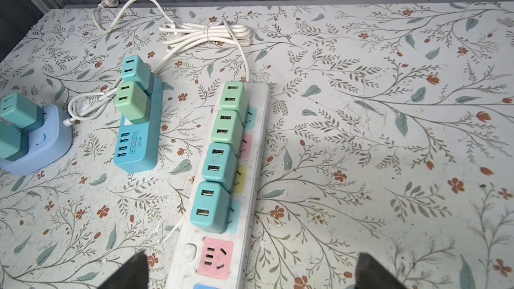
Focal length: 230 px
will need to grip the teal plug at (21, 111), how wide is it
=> Something like 41 mm.
